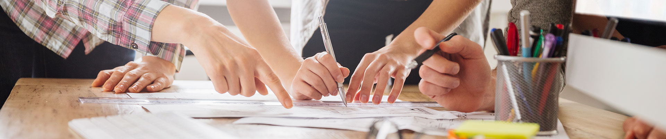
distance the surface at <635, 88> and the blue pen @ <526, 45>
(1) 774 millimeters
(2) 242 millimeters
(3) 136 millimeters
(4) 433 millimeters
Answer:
3
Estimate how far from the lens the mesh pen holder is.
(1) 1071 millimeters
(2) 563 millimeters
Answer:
2
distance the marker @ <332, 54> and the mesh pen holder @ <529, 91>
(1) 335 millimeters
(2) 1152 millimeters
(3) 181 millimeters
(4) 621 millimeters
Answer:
1
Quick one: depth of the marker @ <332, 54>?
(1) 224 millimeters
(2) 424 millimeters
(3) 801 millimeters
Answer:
3
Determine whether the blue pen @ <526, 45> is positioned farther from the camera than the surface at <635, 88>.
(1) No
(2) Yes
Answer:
2
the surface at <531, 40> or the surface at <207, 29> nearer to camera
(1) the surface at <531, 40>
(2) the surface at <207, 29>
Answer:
1
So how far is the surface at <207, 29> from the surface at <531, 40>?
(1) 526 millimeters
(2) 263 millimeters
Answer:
1
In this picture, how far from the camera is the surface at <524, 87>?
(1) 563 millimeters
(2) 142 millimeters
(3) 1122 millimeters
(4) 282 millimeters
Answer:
1
